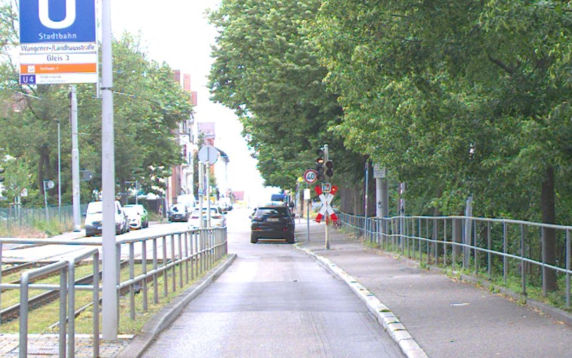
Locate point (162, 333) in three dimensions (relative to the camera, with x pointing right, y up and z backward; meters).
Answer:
(-1.21, -1.50, -19.91)

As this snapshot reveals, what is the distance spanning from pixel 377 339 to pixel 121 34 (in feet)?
13.2

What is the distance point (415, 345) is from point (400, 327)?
2892 mm

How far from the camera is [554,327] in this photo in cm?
2021

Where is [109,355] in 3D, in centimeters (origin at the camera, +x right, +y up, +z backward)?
(-150, -149, -1740)

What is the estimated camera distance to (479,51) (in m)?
22.8

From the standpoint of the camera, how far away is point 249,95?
3092 inches

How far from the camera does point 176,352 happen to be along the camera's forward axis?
1842 cm

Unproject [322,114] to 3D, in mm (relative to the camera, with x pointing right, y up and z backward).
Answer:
(1145, 2034, -64706)

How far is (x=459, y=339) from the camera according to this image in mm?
19029

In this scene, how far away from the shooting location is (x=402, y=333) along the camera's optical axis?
2114 centimetres

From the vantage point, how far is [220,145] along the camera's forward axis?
65.4m

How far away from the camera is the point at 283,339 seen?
20.0m

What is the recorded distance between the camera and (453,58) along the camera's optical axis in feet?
75.0
